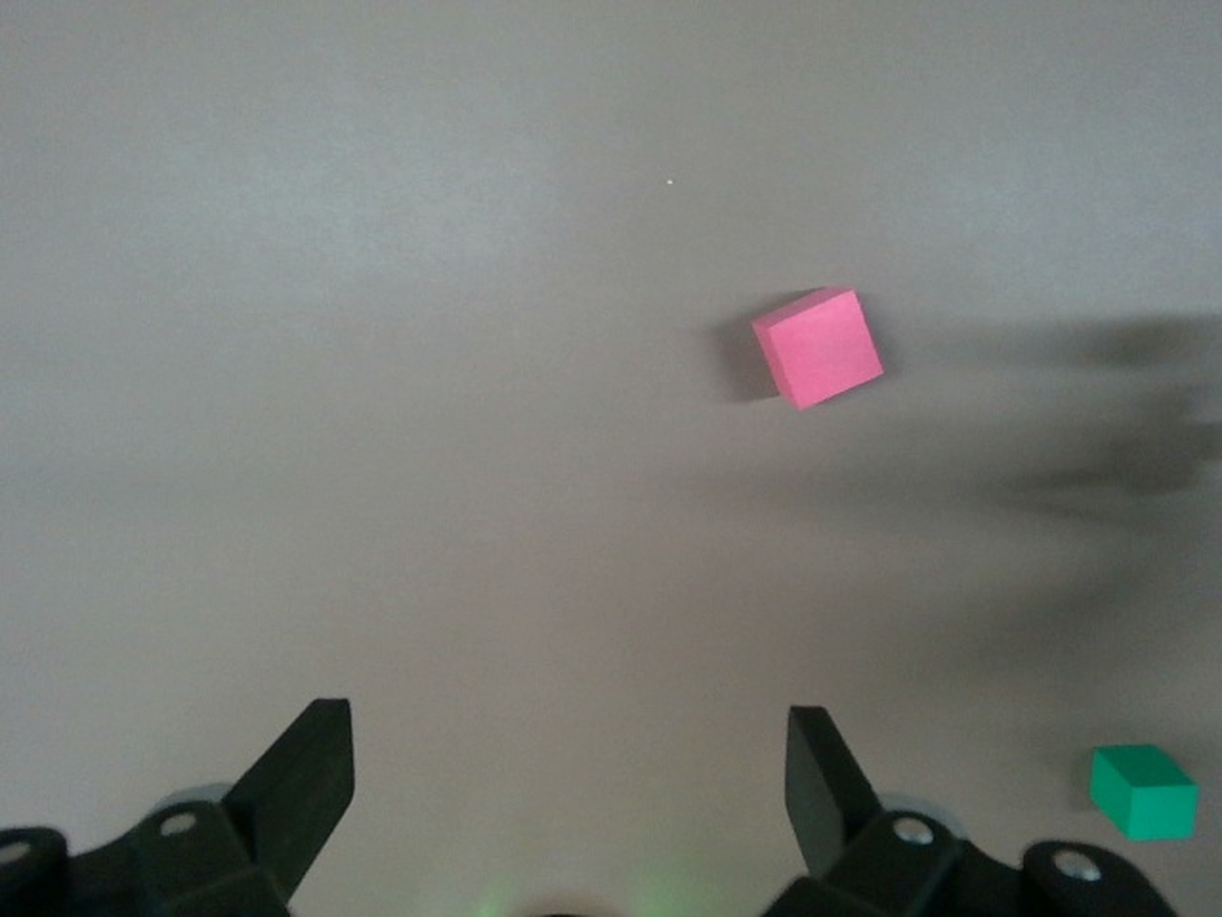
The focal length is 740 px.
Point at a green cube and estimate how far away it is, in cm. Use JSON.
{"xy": [1142, 791], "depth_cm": 57.0}
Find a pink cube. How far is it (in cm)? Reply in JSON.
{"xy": [816, 342], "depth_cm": 47.7}
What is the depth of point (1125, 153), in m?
0.497
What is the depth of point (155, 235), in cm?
52.2
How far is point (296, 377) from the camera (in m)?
0.546
